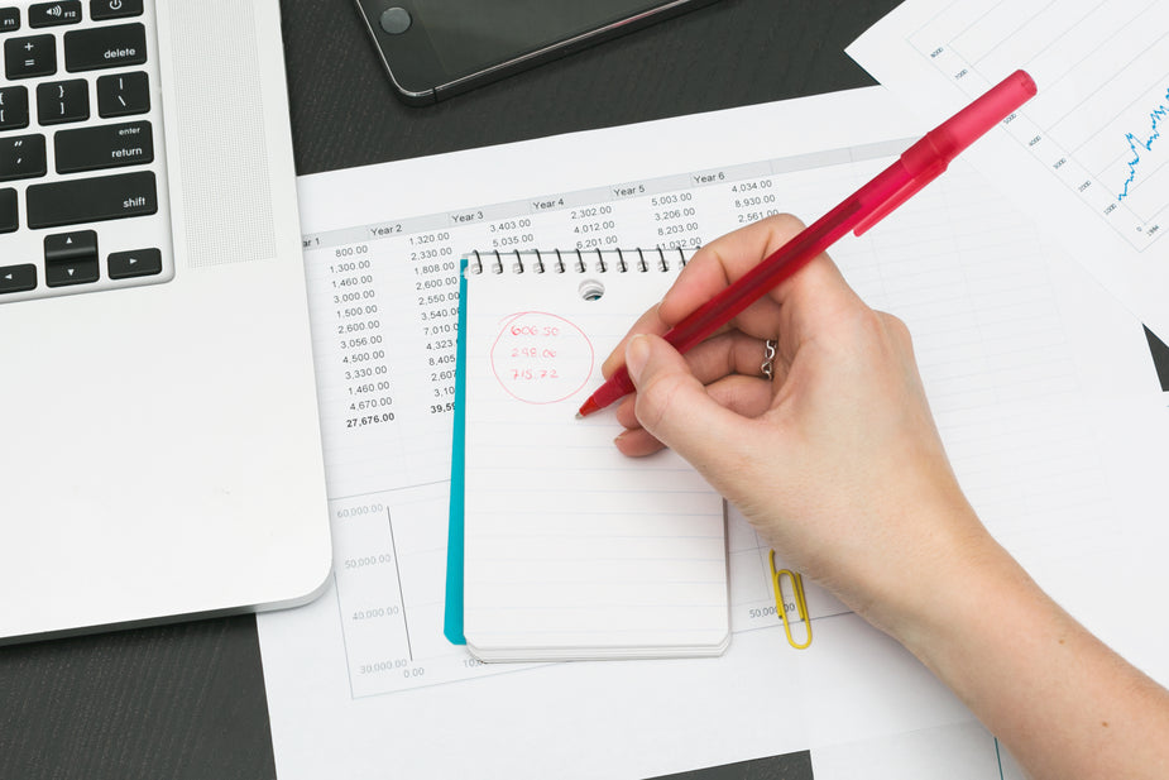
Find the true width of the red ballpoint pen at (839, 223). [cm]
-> 1.0 cm.
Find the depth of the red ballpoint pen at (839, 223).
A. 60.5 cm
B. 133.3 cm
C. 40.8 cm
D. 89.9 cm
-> C
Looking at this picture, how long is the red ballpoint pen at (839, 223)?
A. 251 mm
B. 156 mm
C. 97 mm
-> B
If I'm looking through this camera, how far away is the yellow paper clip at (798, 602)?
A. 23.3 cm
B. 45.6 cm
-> B
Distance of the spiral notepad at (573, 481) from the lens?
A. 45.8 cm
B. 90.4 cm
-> A
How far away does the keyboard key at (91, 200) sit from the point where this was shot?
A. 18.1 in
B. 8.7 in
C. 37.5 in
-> A
